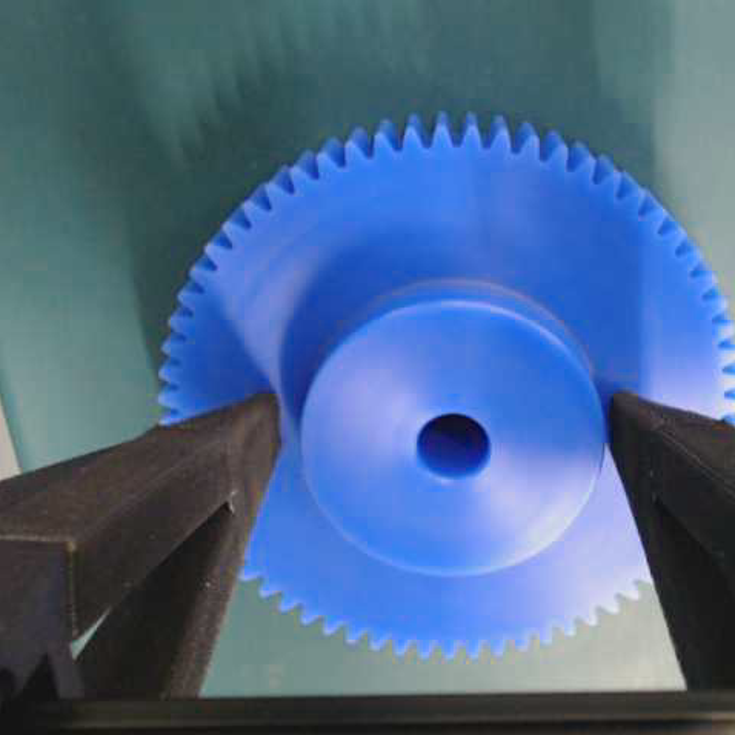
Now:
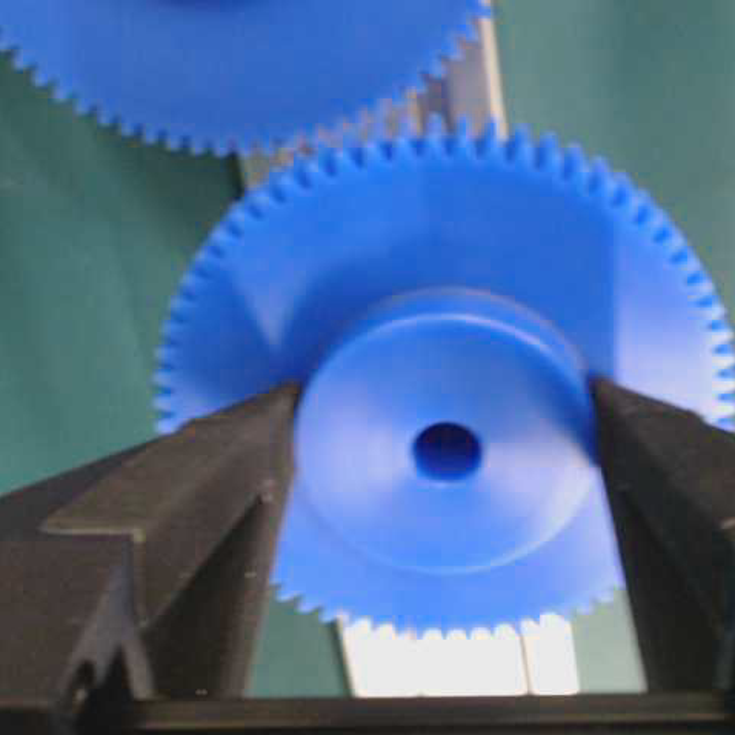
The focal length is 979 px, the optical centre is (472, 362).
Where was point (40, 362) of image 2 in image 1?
out of view
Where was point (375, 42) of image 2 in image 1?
out of view
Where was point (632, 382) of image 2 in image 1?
moved
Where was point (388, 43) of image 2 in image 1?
out of view
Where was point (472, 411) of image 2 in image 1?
moved
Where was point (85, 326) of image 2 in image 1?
out of view
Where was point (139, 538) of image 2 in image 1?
on the gripper
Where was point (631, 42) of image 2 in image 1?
out of view
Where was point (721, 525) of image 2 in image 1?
on the gripper
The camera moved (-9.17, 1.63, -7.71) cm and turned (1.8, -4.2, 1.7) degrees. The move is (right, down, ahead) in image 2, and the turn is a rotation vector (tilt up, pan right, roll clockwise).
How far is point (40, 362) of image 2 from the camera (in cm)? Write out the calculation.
Match in image 1: out of view, so can't triangulate
Depth ≈ 27.7 cm
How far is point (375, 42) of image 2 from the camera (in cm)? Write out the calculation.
Match in image 1: out of view, so can't triangulate
Depth ≈ 19.2 cm
